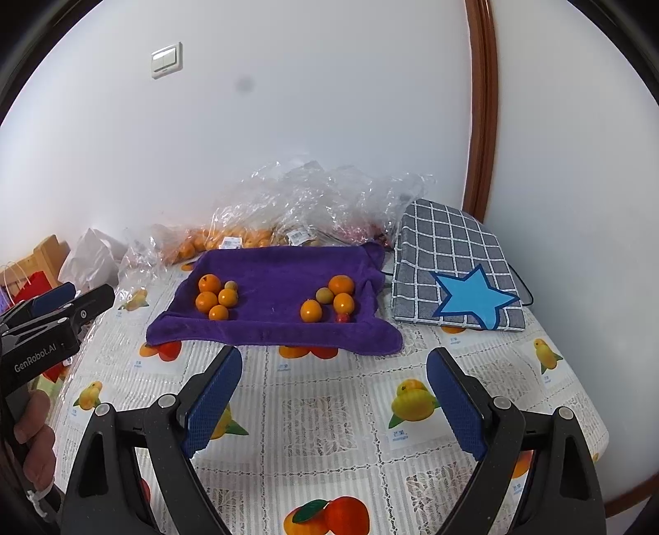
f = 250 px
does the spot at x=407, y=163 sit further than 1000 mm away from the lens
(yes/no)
no
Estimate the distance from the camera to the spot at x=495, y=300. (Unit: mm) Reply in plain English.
Roughly 366 mm.
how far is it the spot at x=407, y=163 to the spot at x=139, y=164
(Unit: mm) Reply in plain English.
729 mm
